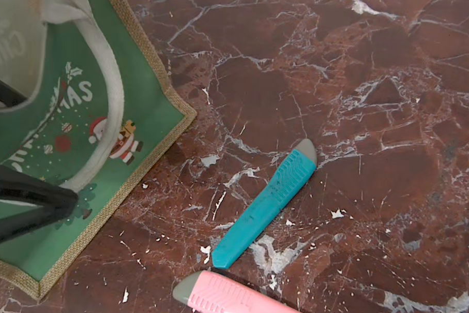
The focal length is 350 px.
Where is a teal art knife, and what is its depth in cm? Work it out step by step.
Pixel: (298, 166)
Endpoints: (218, 267), (314, 147)
Size in the image = sqrt((314 - 218)^2 + (267 - 147)^2) = 154 px
Physical size: about 15.3 cm
Depth = focal length * physical size / size in the image = 350 * 15.3 / 154 = 34.8 cm
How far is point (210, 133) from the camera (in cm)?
42.2
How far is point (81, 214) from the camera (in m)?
0.37
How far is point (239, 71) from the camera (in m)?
0.46
